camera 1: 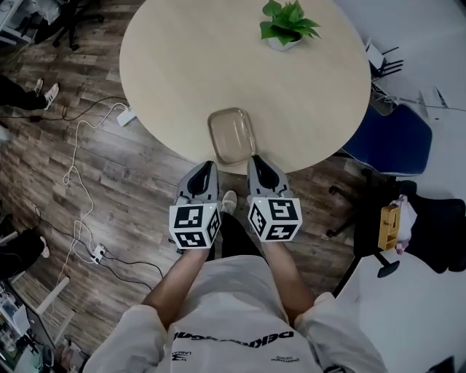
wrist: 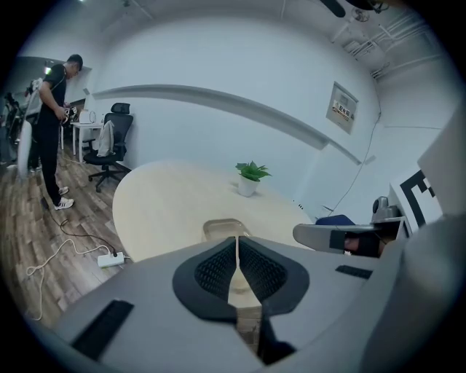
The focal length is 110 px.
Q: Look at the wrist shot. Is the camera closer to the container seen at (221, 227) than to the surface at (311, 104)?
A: yes
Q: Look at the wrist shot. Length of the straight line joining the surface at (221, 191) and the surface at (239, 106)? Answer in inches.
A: 44.3 inches
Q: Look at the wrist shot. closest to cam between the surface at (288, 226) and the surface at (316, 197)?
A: the surface at (288, 226)
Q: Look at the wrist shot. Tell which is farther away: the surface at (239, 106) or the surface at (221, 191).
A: the surface at (239, 106)
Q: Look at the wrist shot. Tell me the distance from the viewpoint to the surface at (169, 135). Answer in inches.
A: 50.9 inches
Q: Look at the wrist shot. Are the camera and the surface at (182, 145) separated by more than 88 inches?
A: no
